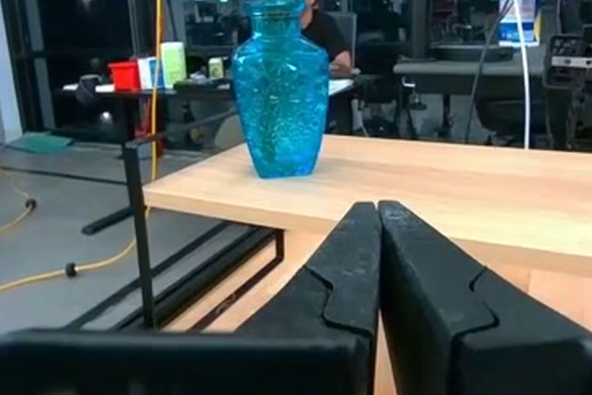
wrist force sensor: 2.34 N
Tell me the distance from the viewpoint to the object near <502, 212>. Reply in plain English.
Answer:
It's 31 centimetres away.
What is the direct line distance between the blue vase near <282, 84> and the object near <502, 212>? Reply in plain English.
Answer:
That's roughly 17 centimetres.
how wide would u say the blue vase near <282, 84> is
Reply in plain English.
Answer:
Best guess: 7 centimetres.
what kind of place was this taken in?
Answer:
it looks like an indoor workspace or lab with desks and equipment around.
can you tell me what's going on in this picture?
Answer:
a closed black gripper points toward a light wooden table with a textured blue glass vase on it, with cluttered desks and a partly visible person in the background.
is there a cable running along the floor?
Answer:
yes, a yellow one
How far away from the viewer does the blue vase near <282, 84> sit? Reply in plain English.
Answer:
Estimated at 37 centimetres.
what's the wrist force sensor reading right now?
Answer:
the wrist force sensor reads 2.34 N.
